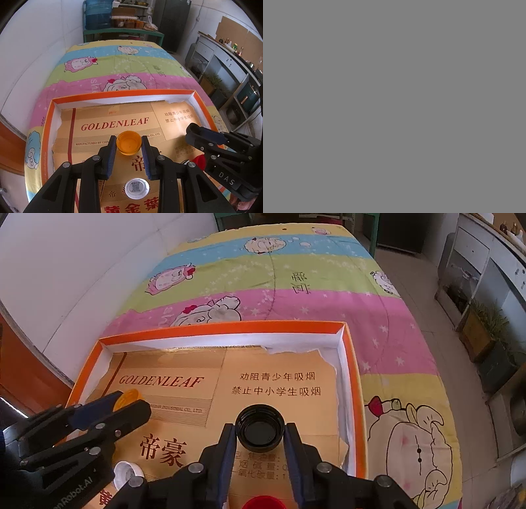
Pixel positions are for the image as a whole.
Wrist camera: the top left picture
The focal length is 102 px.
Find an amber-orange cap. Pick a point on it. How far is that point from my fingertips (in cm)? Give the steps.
Where the fingertips would meet: pixel (129, 138), depth: about 13.1 cm
Amber-orange cap: pixel (129, 145), depth: about 11.3 cm
Forward = object depth - fingertip depth = 11.3 - 13.1 = -1.8 cm
Right of the fingertips: about 0.0 cm
Down from the fingertips: about 0.3 cm
Distance = sqrt(forward^2 + right^2 + down^2) = sqrt((-1.8)^2 + 0.0^2 + 0.3^2) = 1.8 cm
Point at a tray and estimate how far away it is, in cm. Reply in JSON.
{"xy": [49, 118], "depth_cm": 12.6}
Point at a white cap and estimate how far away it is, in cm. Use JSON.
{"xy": [136, 188], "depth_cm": 10.6}
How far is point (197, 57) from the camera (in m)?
1.07
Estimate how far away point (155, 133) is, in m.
0.16
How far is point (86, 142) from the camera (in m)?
0.14
